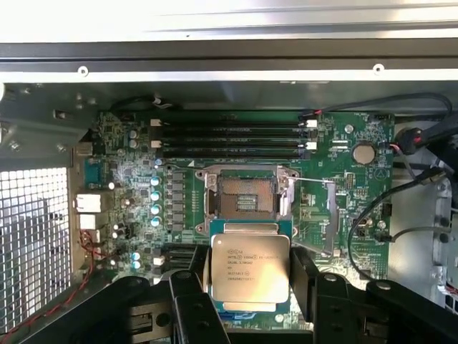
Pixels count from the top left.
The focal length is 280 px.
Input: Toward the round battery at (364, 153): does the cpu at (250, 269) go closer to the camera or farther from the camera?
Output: farther
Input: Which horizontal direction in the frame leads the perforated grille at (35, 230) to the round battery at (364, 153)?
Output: right
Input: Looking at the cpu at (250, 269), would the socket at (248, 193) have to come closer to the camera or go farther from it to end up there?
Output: closer
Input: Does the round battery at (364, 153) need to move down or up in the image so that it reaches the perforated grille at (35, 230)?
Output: down
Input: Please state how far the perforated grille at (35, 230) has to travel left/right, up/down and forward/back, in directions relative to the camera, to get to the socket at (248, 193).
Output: 17.0 cm right, 2.4 cm up, 6.6 cm forward
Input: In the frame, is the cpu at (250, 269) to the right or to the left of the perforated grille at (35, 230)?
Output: right
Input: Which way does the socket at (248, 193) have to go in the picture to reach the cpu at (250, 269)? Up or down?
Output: down
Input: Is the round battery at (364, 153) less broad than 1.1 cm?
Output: no
